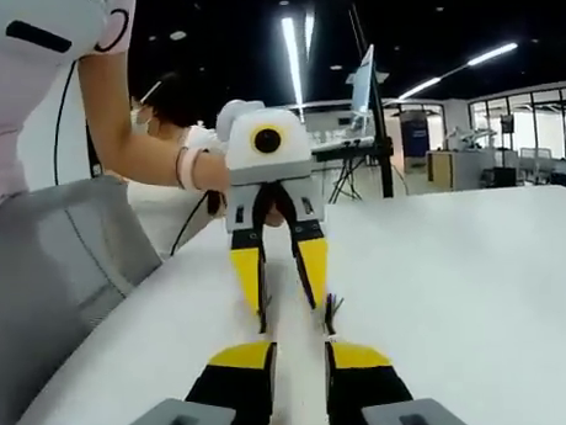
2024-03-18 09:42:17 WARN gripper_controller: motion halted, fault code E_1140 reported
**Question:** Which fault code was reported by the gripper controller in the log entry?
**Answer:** The reported fault code was E_1140.

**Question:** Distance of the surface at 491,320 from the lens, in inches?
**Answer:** 5.5

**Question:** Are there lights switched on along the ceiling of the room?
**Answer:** Yes, there are.

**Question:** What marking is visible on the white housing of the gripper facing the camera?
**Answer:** It bears a round yellow ring surrounding a dark centre.

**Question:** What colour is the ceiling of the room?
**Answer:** It is black.

